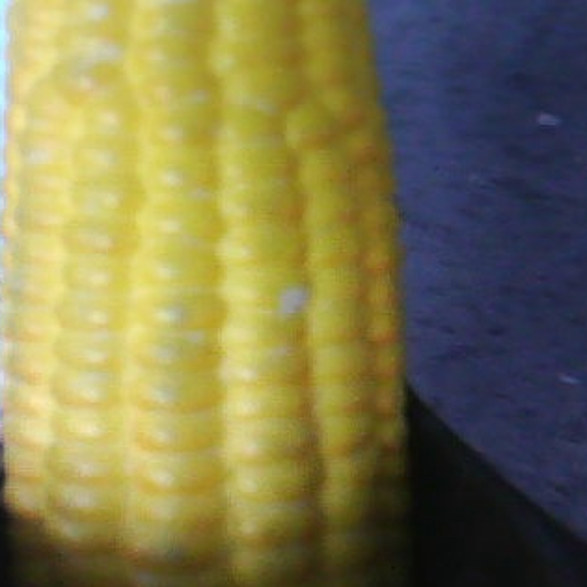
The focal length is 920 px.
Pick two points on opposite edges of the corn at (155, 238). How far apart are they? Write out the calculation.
True size ≈ 4.0 cm
Endpoints: (3, 241), (396, 235)
Apparent size = √((396 - 3)² + (241 - 235)²) = 393 px
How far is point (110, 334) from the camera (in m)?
0.085
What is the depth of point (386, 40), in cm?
22.5
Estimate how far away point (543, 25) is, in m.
0.217
